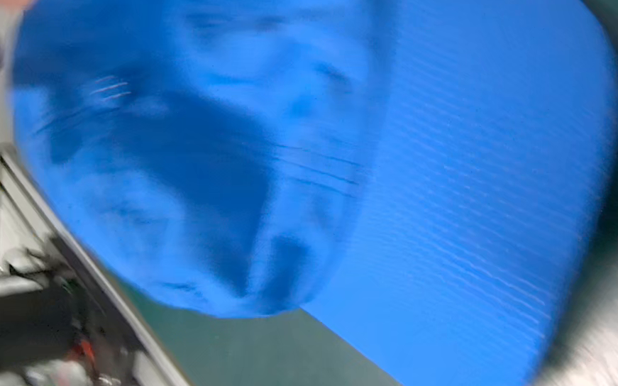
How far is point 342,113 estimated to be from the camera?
18.0 centimetres

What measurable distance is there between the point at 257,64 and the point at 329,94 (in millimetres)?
36

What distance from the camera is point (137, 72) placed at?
22.9 cm

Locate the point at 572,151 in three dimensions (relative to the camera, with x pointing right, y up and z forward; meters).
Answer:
(0.079, 0.012, 0.129)

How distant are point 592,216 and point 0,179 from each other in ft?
2.411

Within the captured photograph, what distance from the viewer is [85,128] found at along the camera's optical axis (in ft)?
0.743

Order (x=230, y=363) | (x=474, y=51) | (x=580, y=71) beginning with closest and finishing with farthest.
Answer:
(x=580, y=71) → (x=474, y=51) → (x=230, y=363)

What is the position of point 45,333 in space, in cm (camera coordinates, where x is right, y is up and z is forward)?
(-19.6, -10.4, 45.9)

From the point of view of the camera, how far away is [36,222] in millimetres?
608

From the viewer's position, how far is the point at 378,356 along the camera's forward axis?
196mm

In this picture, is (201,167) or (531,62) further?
(201,167)

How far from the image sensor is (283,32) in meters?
0.195

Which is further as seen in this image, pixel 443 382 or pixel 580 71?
pixel 443 382

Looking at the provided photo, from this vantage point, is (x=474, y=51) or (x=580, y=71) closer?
(x=580, y=71)

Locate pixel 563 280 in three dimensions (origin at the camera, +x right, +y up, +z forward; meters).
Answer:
(0.076, -0.025, 0.129)

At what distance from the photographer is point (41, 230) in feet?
1.962

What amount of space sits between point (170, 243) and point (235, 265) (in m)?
0.026

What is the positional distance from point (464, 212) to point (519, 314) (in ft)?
0.116

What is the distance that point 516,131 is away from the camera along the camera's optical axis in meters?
0.141

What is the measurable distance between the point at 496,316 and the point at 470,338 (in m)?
0.014

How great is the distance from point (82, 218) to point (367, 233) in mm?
119

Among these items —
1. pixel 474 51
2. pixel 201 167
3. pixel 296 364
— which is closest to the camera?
pixel 474 51

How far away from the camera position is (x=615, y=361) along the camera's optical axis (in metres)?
0.138
